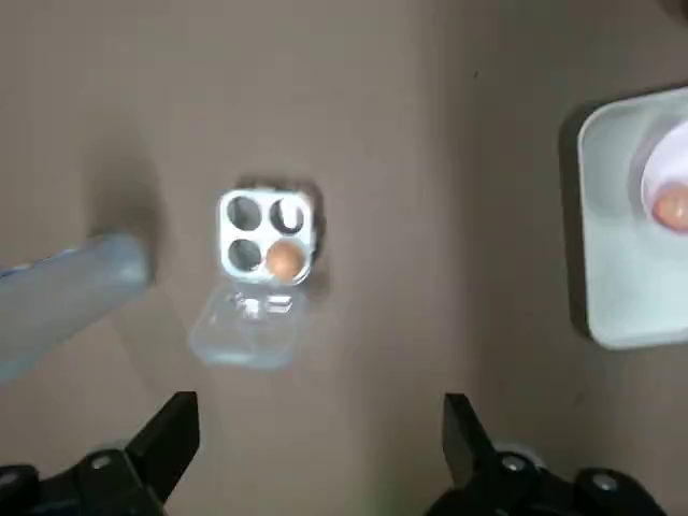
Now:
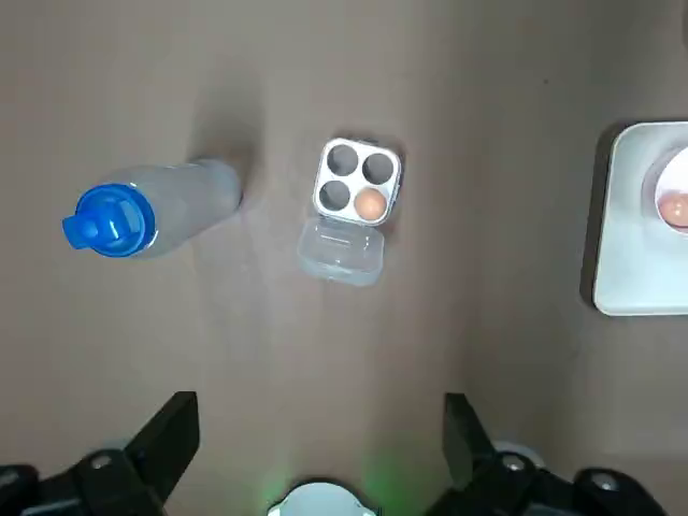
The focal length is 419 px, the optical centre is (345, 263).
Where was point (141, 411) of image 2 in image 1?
hidden
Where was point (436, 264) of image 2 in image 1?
[386, 312]
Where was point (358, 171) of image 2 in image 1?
[264, 224]
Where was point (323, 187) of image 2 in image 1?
[231, 246]
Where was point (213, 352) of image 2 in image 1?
hidden
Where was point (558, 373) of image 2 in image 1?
[561, 418]
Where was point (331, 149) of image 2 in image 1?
[230, 203]
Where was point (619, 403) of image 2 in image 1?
[649, 446]
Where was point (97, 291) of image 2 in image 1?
[33, 385]
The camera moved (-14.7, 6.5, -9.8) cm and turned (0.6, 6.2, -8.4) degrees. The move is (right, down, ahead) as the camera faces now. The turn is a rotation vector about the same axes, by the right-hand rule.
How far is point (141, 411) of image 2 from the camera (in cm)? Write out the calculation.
Same point in image 1: hidden, so can't triangulate
Depth by eye: about 69.0 cm
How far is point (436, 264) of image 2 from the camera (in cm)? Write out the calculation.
Same point in image 1: (386, 312)
Lens distortion: small
Corrected for the turn = (386, 312) rotated by (-0.6, -6.2, 8.4) degrees = (333, 318)
Disparity in x = 333 - 436 = -103 px
Pixels from centre = 333 - 345 = -12 px
Depth = (focal length * move right - pixels from centre * move ahead) / disparity = (419 * (-14.7) - (-12) * (-9.8)) / (-103) = (-6159.3 - 117.6) / (-103) = -6276.9 / (-103) = 60.9 cm
